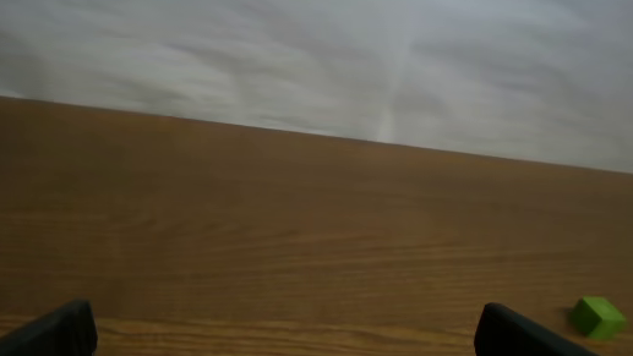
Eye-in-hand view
Which direction and how far sideways to align the fingertips with the green cube? Round it. Roughly 27 centimeters to the right.
What distance separates the green cube from the camera? Round it. Around 35 centimeters.
